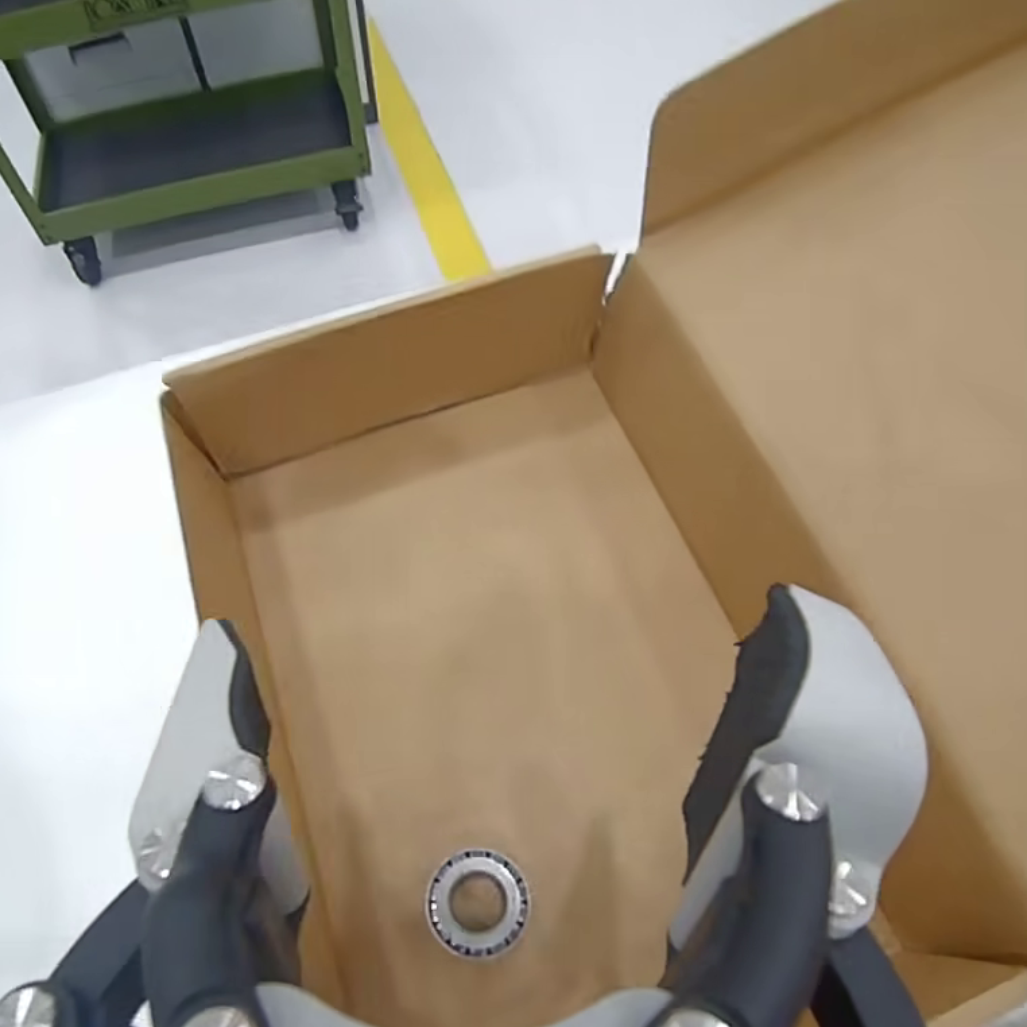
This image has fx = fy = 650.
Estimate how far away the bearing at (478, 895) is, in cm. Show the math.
Physical size ≈ 3.7 cm
Edge pixels: (478, 849), (478, 960)
Size in the image = 960 - 849 = 111 px
Distance from the camera = focal length * physical size / size in the image = 650 * 3.7 / 111 = 21.7 cm
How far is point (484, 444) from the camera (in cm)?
32.4
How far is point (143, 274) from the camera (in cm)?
126.8
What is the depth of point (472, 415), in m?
0.33
